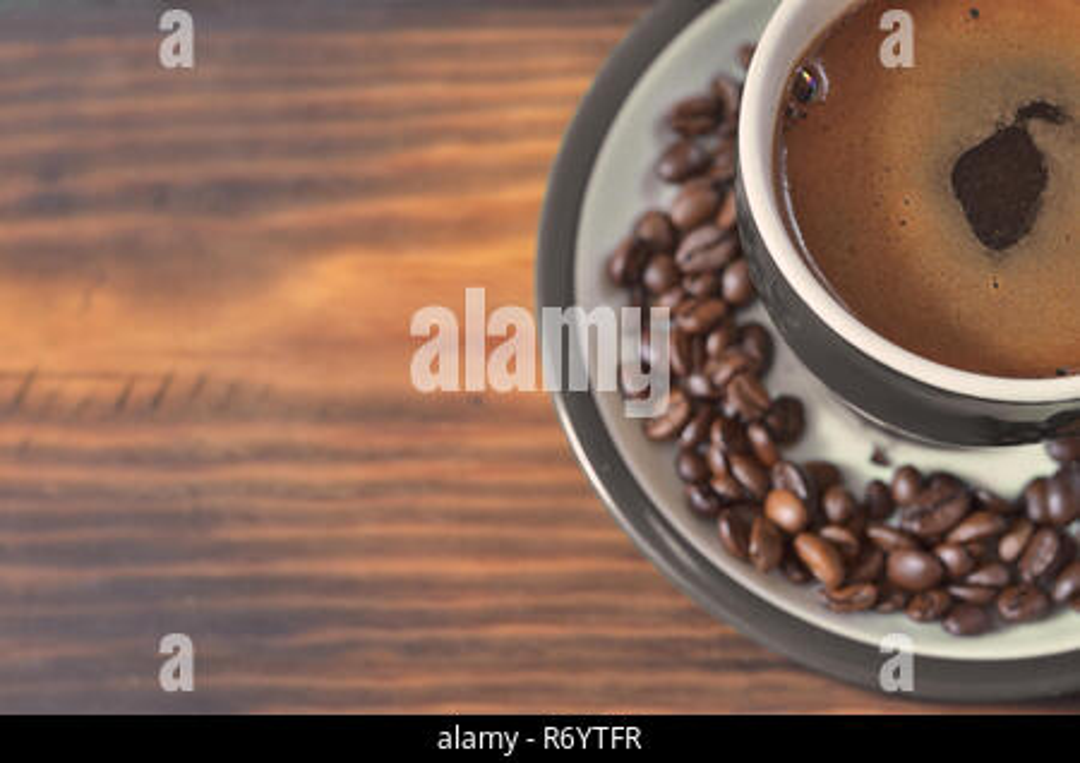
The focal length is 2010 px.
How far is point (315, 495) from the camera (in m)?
0.37
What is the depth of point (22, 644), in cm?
36.7
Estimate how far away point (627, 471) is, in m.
0.33
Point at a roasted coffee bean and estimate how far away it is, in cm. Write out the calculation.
Position in the image: (706, 250)
Opposite edges: (675, 262), (738, 238)
Size in the image = √((738 - 675)² + (262 - 238)²) = 67 px
Real size ≈ 1.1 cm
Depth = focal length × real size / size in the image = 2010 × 1.1 / 67 = 33.0 cm
